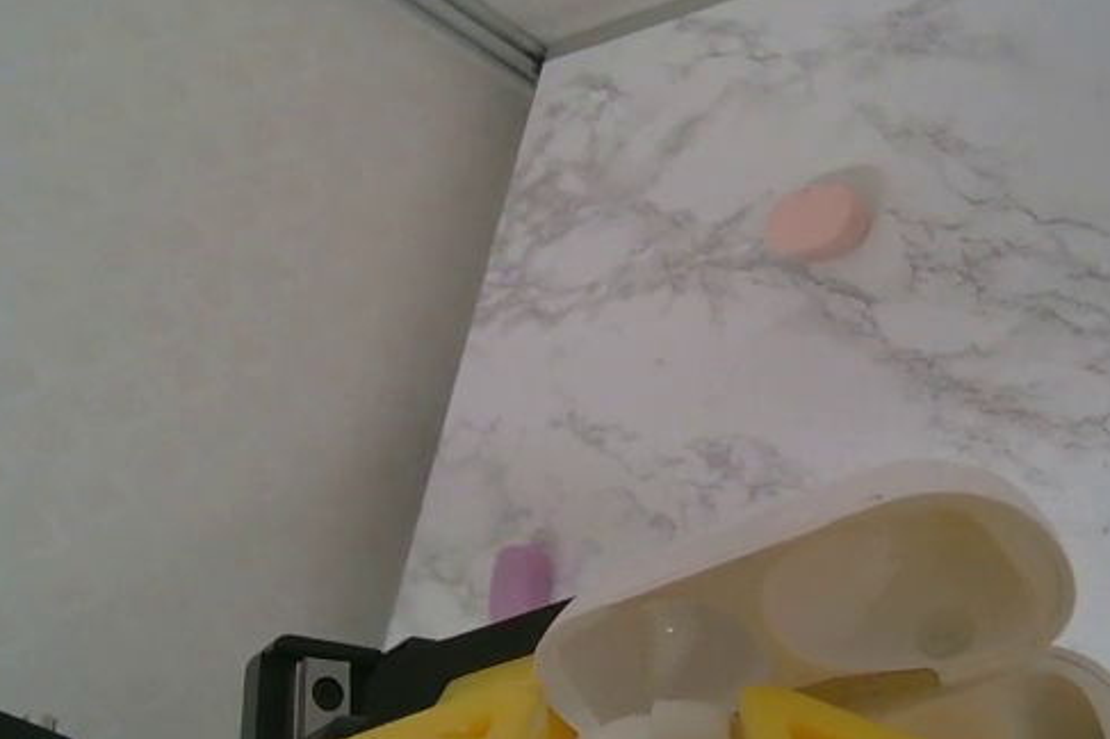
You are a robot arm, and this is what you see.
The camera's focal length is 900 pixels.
What's your best estimate of how long the lid at pixel x=906, y=569 is?
Options: 54 millimetres | 26 millimetres
54 millimetres
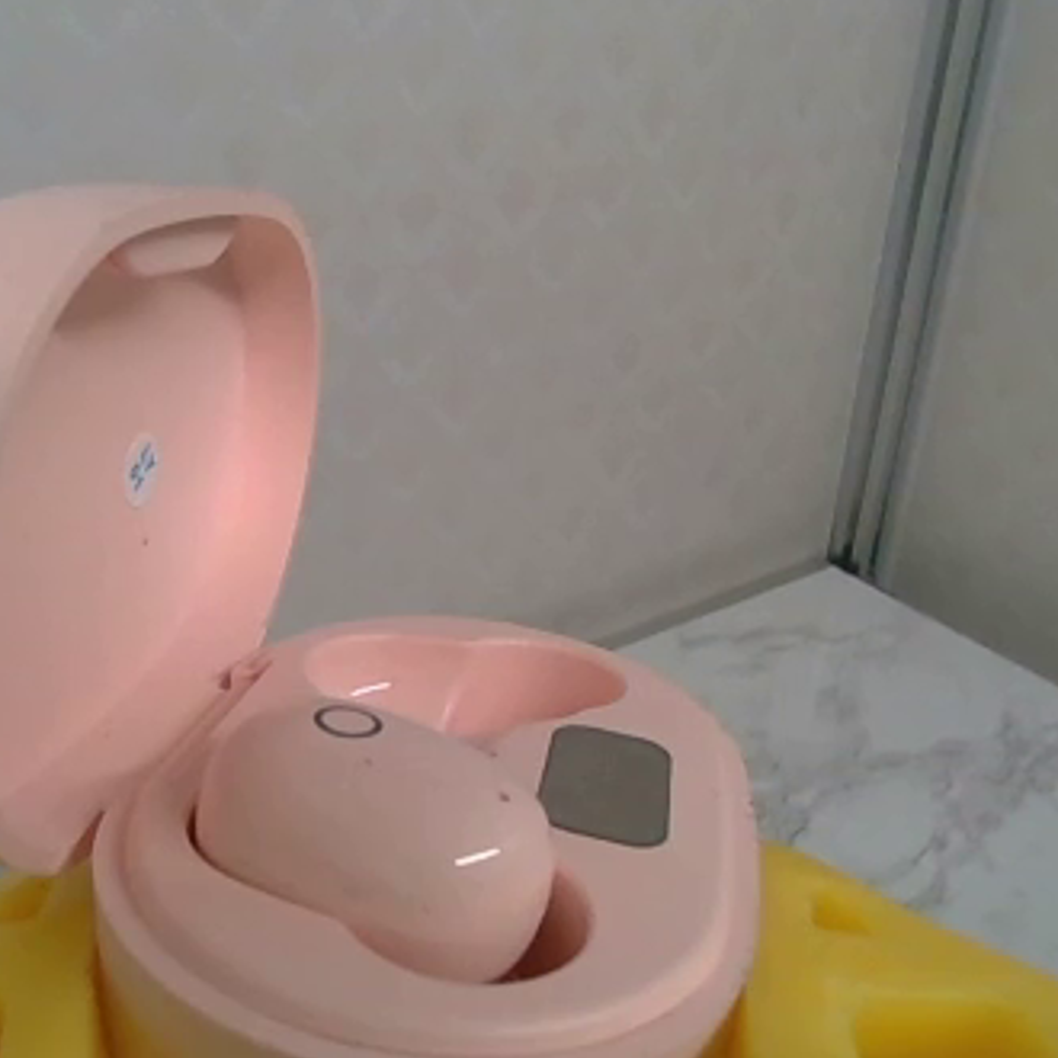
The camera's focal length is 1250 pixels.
What's your best estimate of how long the seated earbud at pixel x=360, y=815 is?
20 millimetres
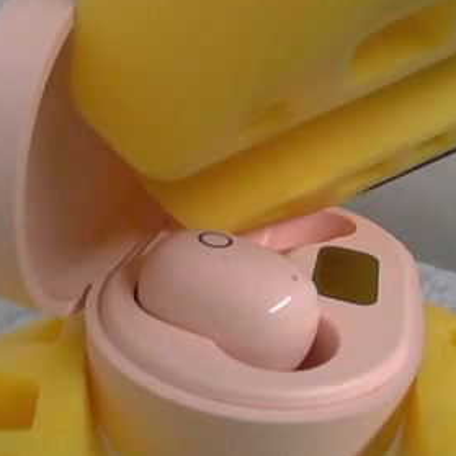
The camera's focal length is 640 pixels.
What's your best estimate of how long the pink earbud at pixel x=213, y=285 is?
Options: 20 millimetres | 5 millimetres | 10 millimetres
20 millimetres
